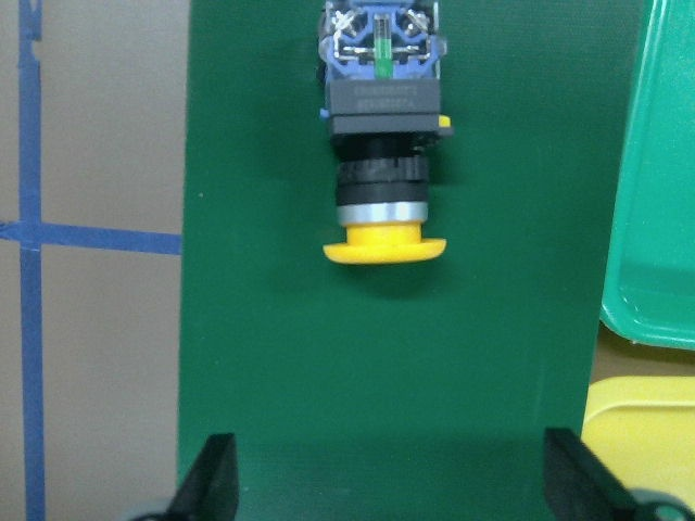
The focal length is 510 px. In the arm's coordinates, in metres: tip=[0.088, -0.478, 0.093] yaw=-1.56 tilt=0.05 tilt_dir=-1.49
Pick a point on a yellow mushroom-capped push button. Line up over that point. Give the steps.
Yellow mushroom-capped push button: at (384, 243)
Where the gripper would land: (378, 410)
Error right in the picture ≈ 0.001 m
Error up in the picture ≈ 0.064 m
Picture right, in the arm's axes = (cos(yaw), sin(yaw)) = (cos(-1.56), sin(-1.56)) = (0.011, -1.000)
Picture up, in the arm's axes = (-sin(yaw), cos(yaw)) = (1.000, 0.011)
Move = error right × picture right + error up × picture up = 0.001 × (0.011, -1.000) + 0.064 × (1.000, 0.011) = (0.064, 0.000) m
Target = tip + move = (0.088, -0.478) + (0.064, 0.000) = (0.152, -0.478) m
Distance to move = √(0.064² + 0.000²) = 0.064 m
Lined up before moving (within 0.02 m)? 0.064 ≥ 0.02, so no
